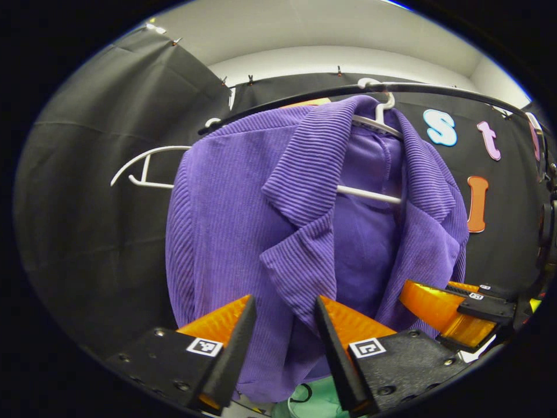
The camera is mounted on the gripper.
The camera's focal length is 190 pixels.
Of the spot at pixel (415, 138) and the spot at pixel (141, 231), the one in front from the camera's view is the spot at pixel (415, 138).
From where the picture was taken, the spot at pixel (267, 245) is about 142 millimetres away.
The estimated depth of the spot at pixel (246, 121) from the camera is 148 millimetres.
The z-distance from the camera to the spot at pixel (214, 143) is 138 millimetres.
A string stretched from the spot at pixel (214, 143) to the spot at pixel (415, 138) would measure 204 millimetres.
By my estimate, the spot at pixel (206, 263) is 126 millimetres from the camera.
The distance between the lens and the spot at pixel (309, 186) is 136 millimetres.
The estimated distance from the spot at pixel (267, 245) to the spot at pixel (141, 231) is 521 millimetres.
